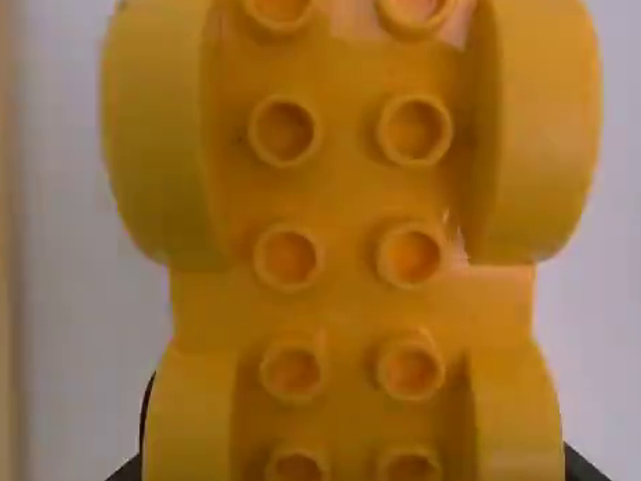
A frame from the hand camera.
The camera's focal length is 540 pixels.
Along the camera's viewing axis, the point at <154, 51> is 6 cm out.
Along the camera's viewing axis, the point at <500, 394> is 7 cm out.
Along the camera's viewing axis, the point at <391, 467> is 7 cm out.
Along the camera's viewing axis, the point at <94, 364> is 21 cm out.
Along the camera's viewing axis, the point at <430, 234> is 7 cm out.
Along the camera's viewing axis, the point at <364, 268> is 7 cm out.
